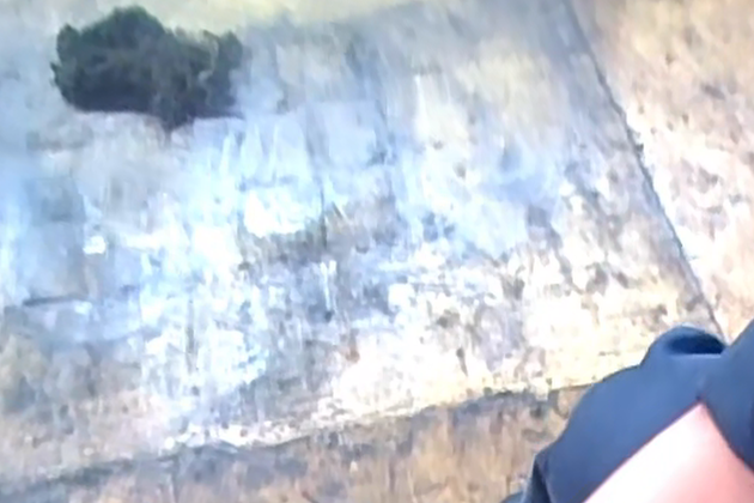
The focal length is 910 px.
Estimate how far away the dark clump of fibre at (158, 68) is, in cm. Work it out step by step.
Opposite edges: (56, 46), (232, 86)
True size ≈ 25.6 cm
Apparent size = √((232 - 56)² + (86 - 46)²) = 180 px
Depth = focal length · true size / apparent size = 910 · 25.6 / 180 = 129.4 cm
